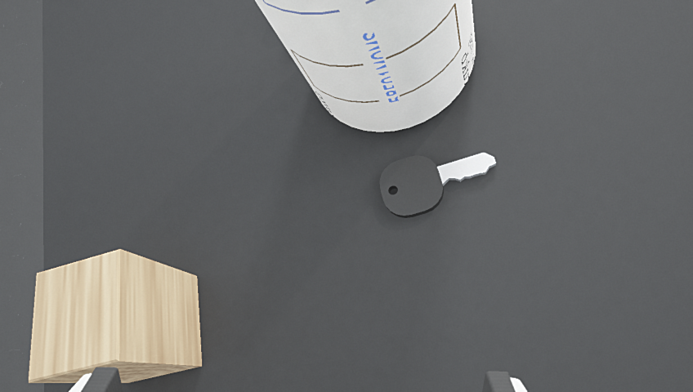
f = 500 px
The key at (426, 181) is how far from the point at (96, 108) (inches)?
7.5 in
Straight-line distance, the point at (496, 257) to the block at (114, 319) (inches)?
5.4 in
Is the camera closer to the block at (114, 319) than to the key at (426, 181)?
yes
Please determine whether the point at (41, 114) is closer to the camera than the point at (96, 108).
no
